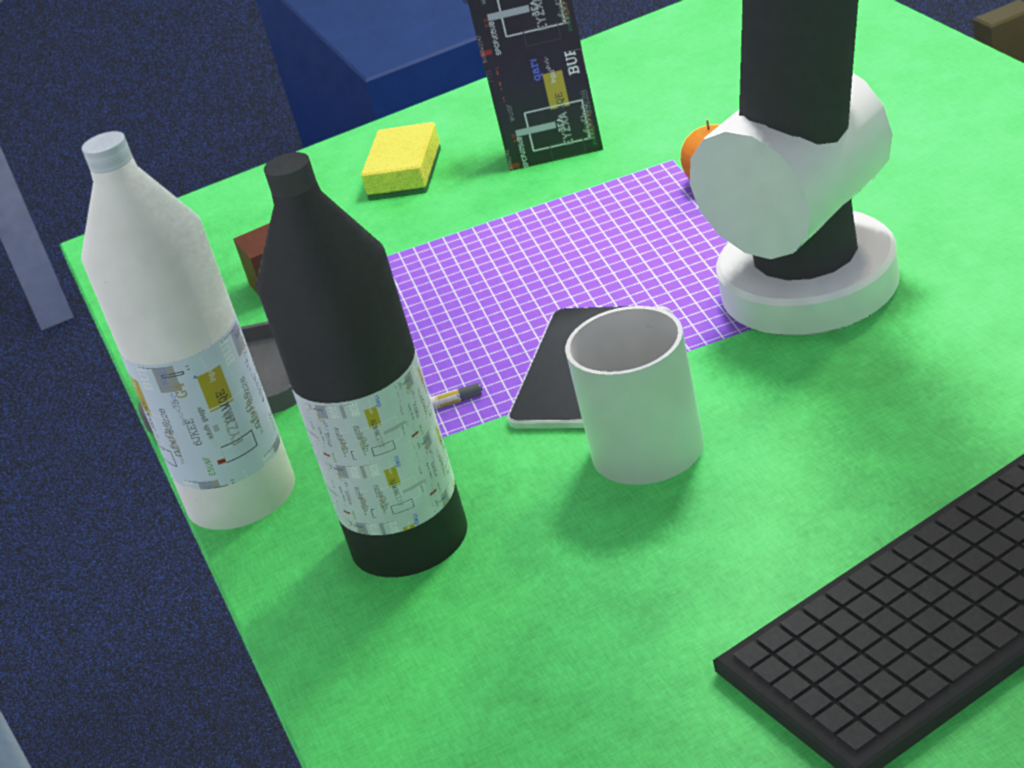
spatial distance the spot at (142, 233) to the sponge located at (401, 161) - 54 centimeters.
depth to the spot at (210, 486) - 131 centimeters.
the spot at (142, 233)/the sponge located at (401, 161) farther from lens - The sponge located at (401, 161).
farther from lens, the spot at (382, 46) or the bottle located at (356, 378) - The spot at (382, 46).
the mug located at (636, 403) observed depth - 122 centimeters.
which farther the spot at (15, 242) vs the spot at (256, 503) - The spot at (15, 242).
